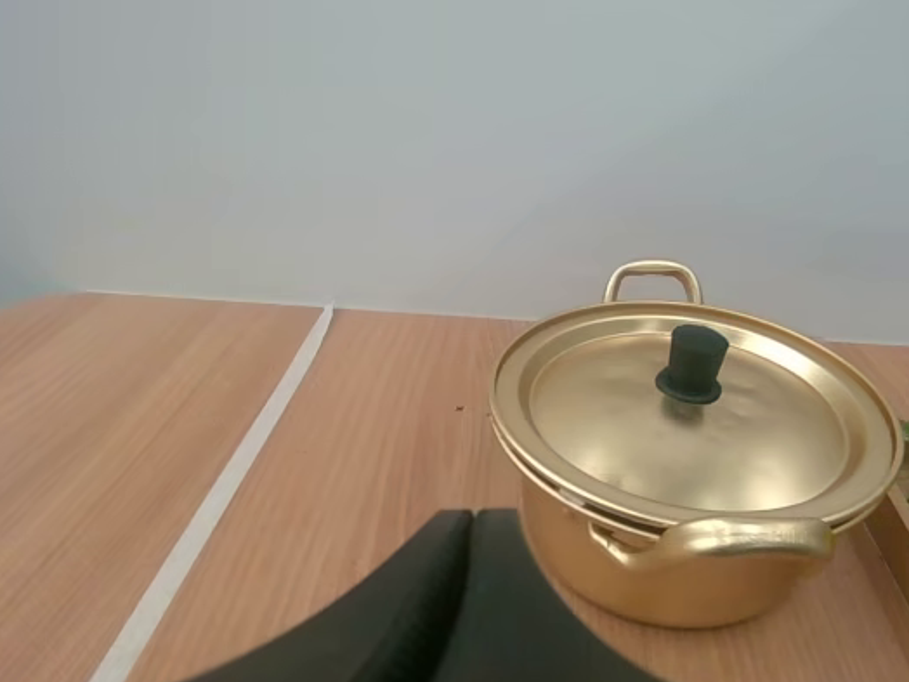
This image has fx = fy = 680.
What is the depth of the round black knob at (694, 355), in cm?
27.7
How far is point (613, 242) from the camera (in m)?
0.462
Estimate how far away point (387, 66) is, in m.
0.400
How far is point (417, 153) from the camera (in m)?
0.429
